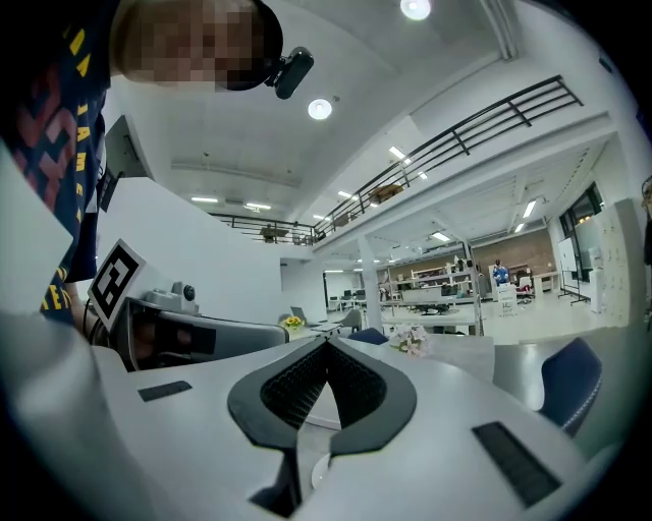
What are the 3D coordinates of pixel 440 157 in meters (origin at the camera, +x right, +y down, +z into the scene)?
(2.076, -1.967, 2.098)

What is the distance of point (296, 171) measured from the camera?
5179 millimetres

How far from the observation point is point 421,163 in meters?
2.447

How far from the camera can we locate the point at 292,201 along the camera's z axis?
21.642ft

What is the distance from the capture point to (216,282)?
2.369m

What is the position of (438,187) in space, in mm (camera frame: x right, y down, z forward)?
(1830, -1262, 2053)

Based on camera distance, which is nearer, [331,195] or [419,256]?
[419,256]

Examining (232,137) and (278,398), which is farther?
(232,137)

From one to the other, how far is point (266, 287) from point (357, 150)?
13.833 ft

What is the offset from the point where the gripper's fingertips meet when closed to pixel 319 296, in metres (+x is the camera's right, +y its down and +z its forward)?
(-0.312, 1.259, 6.018)

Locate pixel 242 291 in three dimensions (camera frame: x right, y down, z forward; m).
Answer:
(-1.581, 0.513, 2.655)

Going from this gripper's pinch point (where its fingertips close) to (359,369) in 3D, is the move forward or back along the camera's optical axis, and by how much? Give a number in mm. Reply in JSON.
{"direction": "back", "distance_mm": 31}

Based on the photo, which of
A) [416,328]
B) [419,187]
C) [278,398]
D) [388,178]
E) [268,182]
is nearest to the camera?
[278,398]

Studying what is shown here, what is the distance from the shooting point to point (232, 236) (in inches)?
107.03

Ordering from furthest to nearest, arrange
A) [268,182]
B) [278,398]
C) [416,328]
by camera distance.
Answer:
[268,182] > [416,328] > [278,398]

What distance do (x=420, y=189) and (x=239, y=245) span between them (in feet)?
11.413

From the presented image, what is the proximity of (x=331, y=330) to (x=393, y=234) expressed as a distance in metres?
3.660

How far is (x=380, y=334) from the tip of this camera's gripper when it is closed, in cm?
114.1

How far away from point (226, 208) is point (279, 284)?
18.119 ft

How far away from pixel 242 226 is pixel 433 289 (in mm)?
5280

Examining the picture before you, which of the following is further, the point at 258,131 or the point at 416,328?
the point at 258,131

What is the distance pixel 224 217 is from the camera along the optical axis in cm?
419.2

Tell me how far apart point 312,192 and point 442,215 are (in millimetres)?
4425

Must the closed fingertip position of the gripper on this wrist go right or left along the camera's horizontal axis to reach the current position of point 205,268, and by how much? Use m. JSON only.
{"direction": "left", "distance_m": 2.128}

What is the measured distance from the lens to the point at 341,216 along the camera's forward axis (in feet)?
14.876

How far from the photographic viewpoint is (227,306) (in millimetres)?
2420

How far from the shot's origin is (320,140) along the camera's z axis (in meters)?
4.054
